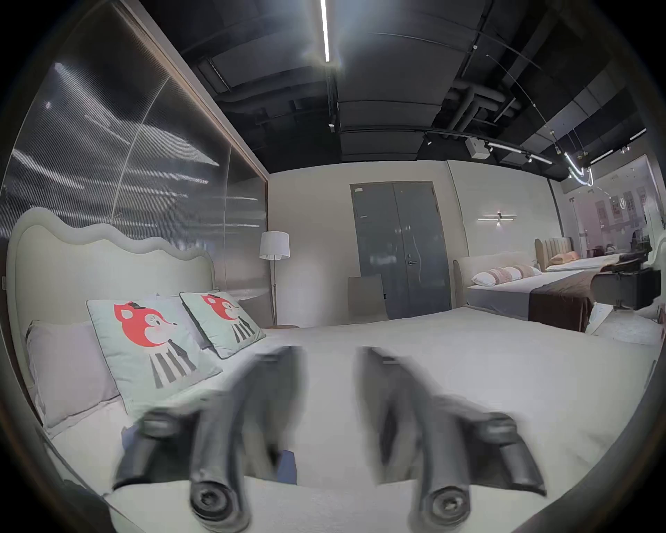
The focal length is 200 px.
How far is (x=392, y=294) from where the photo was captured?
2885mm

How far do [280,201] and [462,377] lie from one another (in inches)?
127.10

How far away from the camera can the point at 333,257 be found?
2944 mm

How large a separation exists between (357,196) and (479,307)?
2475 mm

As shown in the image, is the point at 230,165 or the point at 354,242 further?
the point at 354,242

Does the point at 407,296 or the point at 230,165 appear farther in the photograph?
the point at 407,296

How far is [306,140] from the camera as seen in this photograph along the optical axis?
3.143 metres

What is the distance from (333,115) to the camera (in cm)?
184.0

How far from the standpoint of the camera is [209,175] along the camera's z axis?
60.24 inches

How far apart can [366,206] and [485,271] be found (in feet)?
7.056

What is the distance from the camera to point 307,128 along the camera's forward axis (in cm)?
315.8

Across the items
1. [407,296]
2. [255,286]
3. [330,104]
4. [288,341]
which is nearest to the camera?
[288,341]

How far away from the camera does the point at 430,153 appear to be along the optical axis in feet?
9.926

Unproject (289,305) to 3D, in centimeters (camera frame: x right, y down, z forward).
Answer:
(-65.9, 58.5, 286.8)

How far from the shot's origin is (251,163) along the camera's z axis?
2.493 m

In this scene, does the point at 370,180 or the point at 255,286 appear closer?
the point at 255,286

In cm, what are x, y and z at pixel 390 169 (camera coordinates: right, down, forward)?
(96.5, -165.1, 303.0)

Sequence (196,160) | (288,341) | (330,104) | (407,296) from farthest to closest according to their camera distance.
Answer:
(407,296) → (330,104) → (196,160) → (288,341)

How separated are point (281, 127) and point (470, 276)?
4.218 metres

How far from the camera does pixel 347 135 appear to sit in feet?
7.871

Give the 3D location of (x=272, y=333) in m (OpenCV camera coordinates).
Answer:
(-0.406, 0.447, 1.219)

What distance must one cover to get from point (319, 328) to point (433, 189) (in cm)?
303.5

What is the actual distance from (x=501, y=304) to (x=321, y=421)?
241.0cm
